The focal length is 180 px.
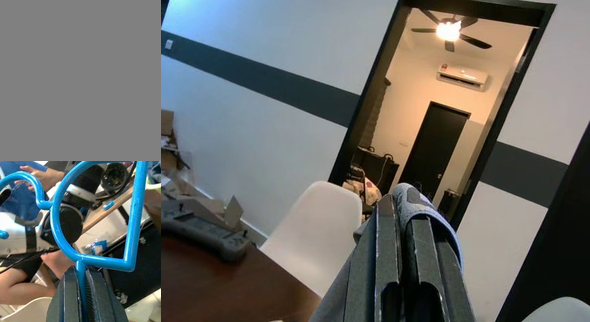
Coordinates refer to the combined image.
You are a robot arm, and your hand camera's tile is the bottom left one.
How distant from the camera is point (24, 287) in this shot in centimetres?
88.6

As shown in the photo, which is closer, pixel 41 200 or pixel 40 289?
pixel 41 200

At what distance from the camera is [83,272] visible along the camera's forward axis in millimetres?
96

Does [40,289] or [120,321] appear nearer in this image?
[120,321]

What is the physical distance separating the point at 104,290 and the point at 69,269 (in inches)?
0.91

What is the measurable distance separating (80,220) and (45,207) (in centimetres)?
17.6

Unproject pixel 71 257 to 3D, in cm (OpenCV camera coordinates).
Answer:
(-0.6, 0.9, 10.4)

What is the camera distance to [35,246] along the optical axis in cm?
27.5

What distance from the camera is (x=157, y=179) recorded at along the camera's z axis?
0.529 meters

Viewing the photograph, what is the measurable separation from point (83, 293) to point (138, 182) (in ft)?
0.227

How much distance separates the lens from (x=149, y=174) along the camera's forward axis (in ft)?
1.800

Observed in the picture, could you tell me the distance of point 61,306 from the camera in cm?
7.1

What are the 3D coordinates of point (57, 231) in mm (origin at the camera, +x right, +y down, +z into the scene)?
(-15, -6, 112)

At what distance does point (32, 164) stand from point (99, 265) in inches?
38.93

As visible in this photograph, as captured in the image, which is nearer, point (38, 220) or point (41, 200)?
point (41, 200)

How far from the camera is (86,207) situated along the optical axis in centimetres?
28.9

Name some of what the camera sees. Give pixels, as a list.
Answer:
- seated person [23,200]

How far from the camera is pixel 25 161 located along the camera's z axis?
0.942 metres
